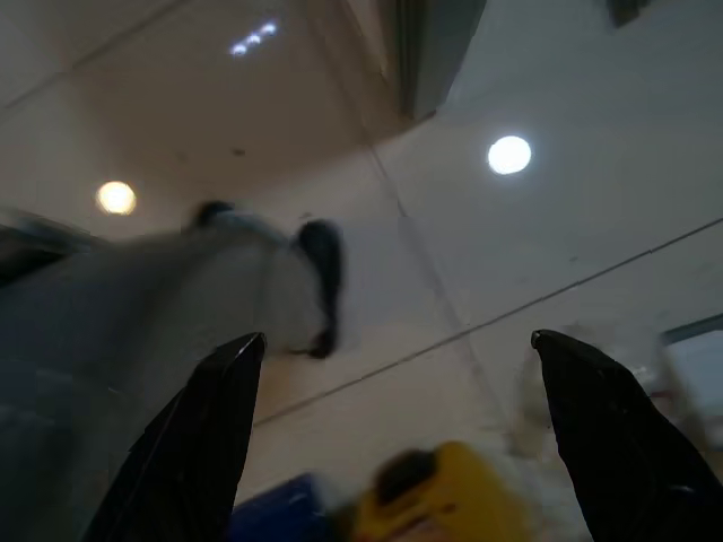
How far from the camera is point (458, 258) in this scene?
1.995ft

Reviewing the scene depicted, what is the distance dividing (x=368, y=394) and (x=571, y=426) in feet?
1.844

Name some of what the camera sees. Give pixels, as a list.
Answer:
- yellow jug [440, 497]

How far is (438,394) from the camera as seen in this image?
0.625 m

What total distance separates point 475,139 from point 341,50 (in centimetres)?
20.7

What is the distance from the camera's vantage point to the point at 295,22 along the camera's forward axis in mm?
596

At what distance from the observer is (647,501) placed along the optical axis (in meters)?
0.070

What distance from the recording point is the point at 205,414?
0.080 m

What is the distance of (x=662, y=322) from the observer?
55.7 cm

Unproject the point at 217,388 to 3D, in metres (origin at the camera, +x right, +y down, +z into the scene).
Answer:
(-0.027, 0.023, 0.084)

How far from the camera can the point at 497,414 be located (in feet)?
2.030

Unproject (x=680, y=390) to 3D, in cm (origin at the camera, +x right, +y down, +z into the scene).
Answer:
(38.4, 14.9, 55.0)

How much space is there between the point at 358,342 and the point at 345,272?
98mm

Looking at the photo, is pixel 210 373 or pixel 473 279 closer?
pixel 210 373

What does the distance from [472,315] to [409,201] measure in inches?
6.84

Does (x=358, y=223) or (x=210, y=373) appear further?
(x=358, y=223)

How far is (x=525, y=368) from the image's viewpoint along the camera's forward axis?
0.608 m

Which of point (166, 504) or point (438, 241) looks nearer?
point (166, 504)
